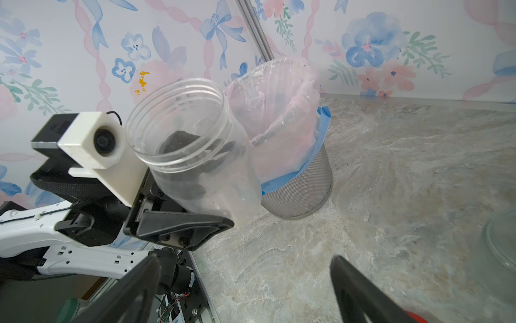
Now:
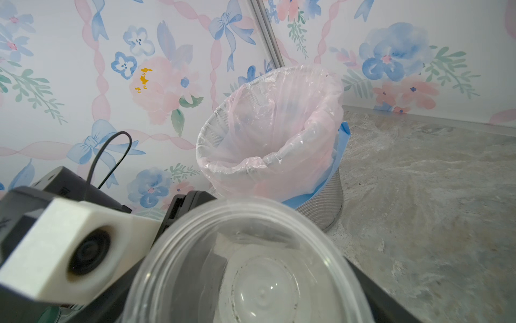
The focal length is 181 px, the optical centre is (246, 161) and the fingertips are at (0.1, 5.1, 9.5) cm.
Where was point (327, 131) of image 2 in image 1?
[305, 112]
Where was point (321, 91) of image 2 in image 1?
[300, 79]
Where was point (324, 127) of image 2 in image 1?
[301, 109]
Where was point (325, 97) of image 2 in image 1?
[303, 84]
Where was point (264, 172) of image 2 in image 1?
[253, 152]
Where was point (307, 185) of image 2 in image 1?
[293, 164]
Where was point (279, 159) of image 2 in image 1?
[265, 139]
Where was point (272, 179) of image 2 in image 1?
[261, 158]
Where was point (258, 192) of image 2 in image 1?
[250, 172]
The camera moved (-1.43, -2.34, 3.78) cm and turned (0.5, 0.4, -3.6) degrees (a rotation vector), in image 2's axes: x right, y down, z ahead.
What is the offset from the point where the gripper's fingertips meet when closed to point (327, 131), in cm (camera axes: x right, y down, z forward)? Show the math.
Same point in image 1: (305, 112)
Lens distortion: small
Without the rotation = (305, 112) rotated by (-0.5, -0.4, 3.6) degrees = (306, 118)
Disparity in x = 306 − 327 = -21 px
Pixels from centre = 306 − 246 = 60 px
Depth = (focal length × move right − pixels from centre × move ahead) / disparity = (181 × (-1.43) − 60 × 3.78) / (-21) = (-258.83 − 226.8) / (-21) = -485.63 / (-21) = 23.1 cm
Right of the camera ≈ 10.4 cm
Down from the camera ≈ -3.6 cm
From the fingertips = (right, down, depth) − fingertips = (10.4, -3.6, 23.1) − (0.1, 5.1, 9.5) = (10.3, -8.7, 13.6) cm
Between the fingers? no
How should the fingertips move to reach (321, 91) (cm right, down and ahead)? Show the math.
Same point in image 1: (300, 79)
Lens distortion: small
Without the rotation = (300, 79) rotated by (-0.5, -0.4, 3.6) degrees = (303, 85)
Disparity in x = 303 − 321 = -18 px
Pixels from centre = 303 − 246 = 57 px
Depth = (focal length × move right − pixels from centre × move ahead) / disparity = (181 × (-1.43) − 57 × 3.78) / (-18) = (-258.83 − 215.46) / (-18) = -474.29 / (-18) = 26.3 cm
Right of the camera ≈ 10.9 cm
Down from the camera ≈ -9.6 cm
From the fingertips = (right, down, depth) − fingertips = (10.9, -9.6, 26.3) − (0.1, 5.1, 9.5) = (10.8, -14.7, 16.8) cm
Between the fingers? no
